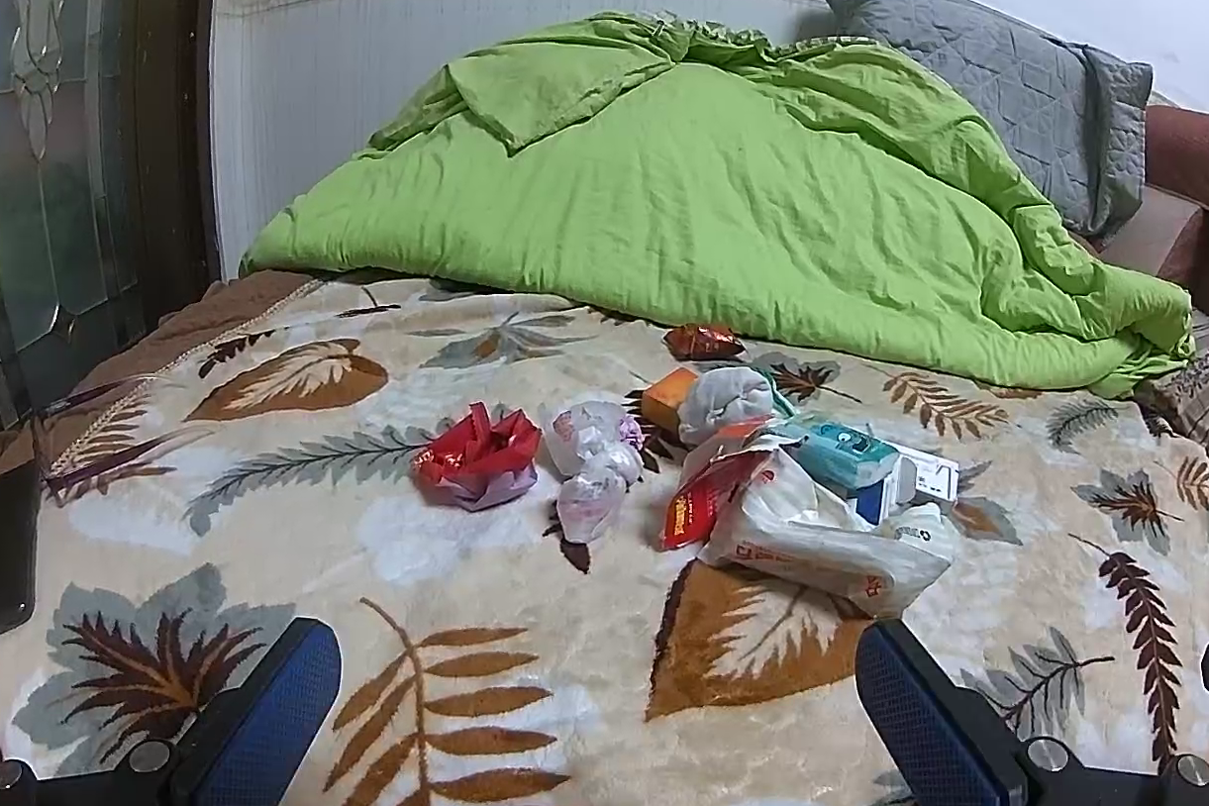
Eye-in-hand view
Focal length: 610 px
[INFO] the red wrapper located at (479, 459) / the leaf-pattern blanket located at (605, 772) distance: 170 mm
[INFO] width of the red wrapper located at (479, 459) in scene: 60 mm
[INFO] the red wrapper located at (479, 459) vs the leaf-pattern blanket located at (605, 772) farther: the red wrapper
